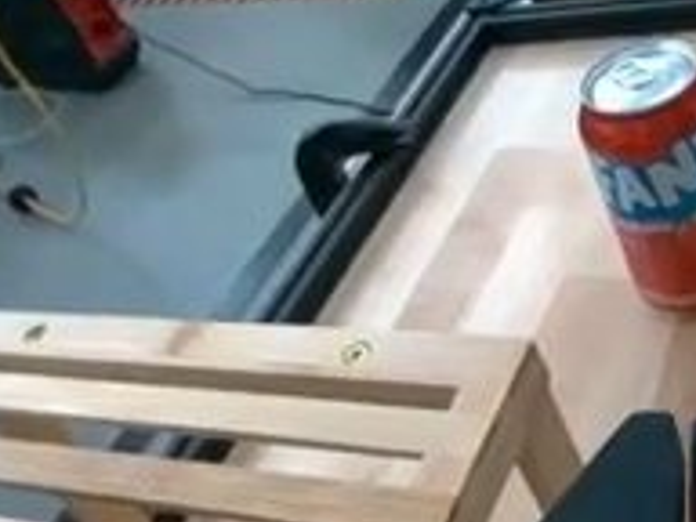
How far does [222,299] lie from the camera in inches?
88.87

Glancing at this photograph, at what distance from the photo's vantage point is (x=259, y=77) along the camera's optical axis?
2901 mm

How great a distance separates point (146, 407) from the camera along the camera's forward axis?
38.6cm

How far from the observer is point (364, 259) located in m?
0.696

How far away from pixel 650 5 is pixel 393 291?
26.7 cm

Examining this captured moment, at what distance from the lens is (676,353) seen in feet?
1.761

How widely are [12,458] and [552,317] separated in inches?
11.30

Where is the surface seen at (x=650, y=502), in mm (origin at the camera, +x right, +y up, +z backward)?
(22, -17, -82)

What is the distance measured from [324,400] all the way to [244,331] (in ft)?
0.177

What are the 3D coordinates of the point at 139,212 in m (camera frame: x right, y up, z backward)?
(-0.425, 0.104, -2.627)

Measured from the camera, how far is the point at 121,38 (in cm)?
314.4

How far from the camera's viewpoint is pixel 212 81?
2975mm

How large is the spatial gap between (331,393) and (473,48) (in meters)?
0.489

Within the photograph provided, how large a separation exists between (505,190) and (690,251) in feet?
0.600

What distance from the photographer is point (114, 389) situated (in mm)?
401

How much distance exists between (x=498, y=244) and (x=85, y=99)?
2648 millimetres

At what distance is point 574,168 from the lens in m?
0.676

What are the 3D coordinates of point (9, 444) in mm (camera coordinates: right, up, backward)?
(-106, -59, -404)
